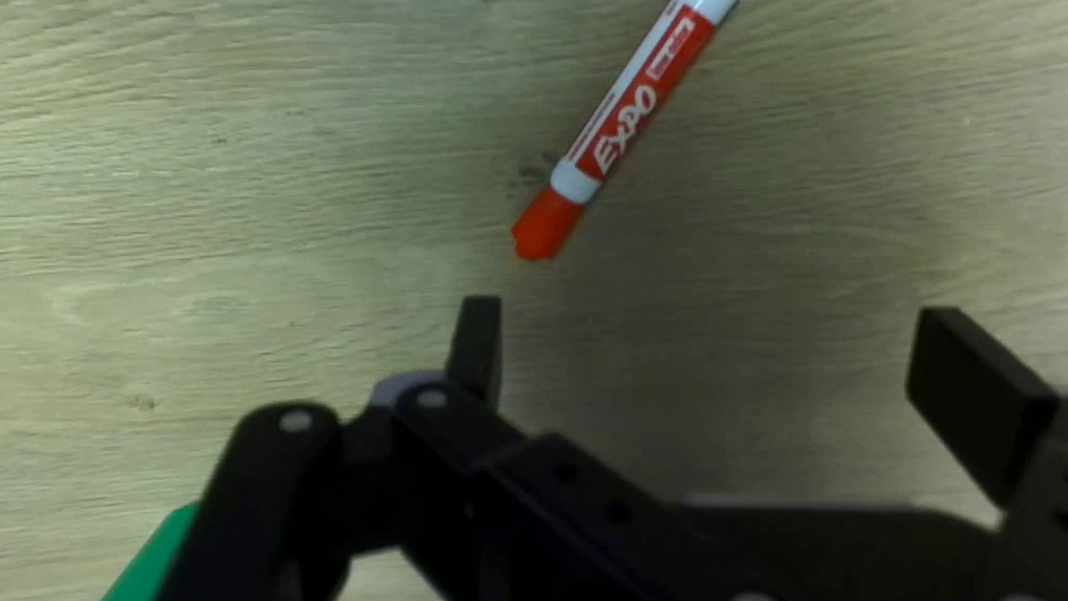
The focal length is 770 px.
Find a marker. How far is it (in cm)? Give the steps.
Location: (631, 114)
Endpoints: (604, 95), (646, 125)
Size in pixels = √((646 − 604)² + (125 − 95)²) = 52 px
Physical size ≈ 1.8 cm
Depth = focal length × physical size ÷ size in pixels = 770 × 1.8 ÷ 52 = 26.7 cm
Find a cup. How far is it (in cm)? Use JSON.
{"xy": [136, 575], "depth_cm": 28.7}
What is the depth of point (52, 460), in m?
0.313
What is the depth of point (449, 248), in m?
0.288
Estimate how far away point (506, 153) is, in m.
0.277
